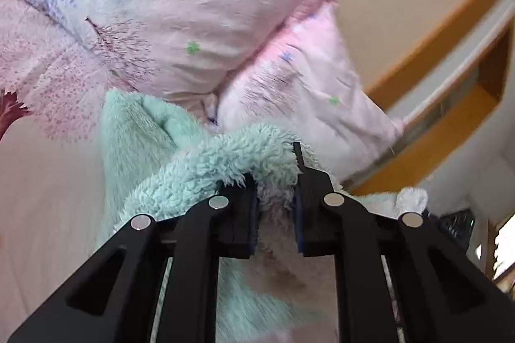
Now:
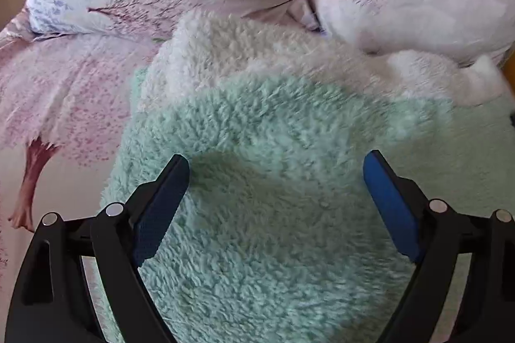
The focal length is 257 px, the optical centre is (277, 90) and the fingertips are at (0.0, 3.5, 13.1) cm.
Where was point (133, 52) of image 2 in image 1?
[96, 71]
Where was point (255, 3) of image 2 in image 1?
[189, 86]
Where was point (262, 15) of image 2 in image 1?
[188, 97]
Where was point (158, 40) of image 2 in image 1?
[113, 73]
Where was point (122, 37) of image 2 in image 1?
[91, 53]
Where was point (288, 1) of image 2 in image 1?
[205, 94]
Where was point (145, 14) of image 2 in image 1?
[123, 53]
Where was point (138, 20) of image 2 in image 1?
[116, 53]
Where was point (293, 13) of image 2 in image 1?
[204, 103]
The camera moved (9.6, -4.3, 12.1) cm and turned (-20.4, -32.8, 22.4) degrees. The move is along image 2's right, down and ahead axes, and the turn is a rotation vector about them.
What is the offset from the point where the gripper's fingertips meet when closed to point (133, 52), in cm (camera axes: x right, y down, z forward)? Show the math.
Match in image 1: (96, 71)
Lens distortion: too large to triangulate
Estimated depth ≈ 27.4 cm
Right of the camera ≈ -17.3 cm
Down from the camera ≈ -4.7 cm
From the fingertips = (right, down, depth) - fingertips = (-17.3, -4.7, 27.4) - (0.0, 3.5, 13.1) = (-17.3, -8.2, 14.3) cm
Between the fingers? no
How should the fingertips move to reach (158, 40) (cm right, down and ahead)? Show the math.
Match in image 1: (113, 73)
Lens distortion: too large to triangulate
Estimated depth ≈ 28.6 cm
Right of the camera ≈ -14.5 cm
Down from the camera ≈ -6.1 cm
From the fingertips = (right, down, depth) - fingertips = (-14.5, -6.1, 28.6) - (0.0, 3.5, 13.1) = (-14.5, -9.6, 15.5) cm
Between the fingers? no
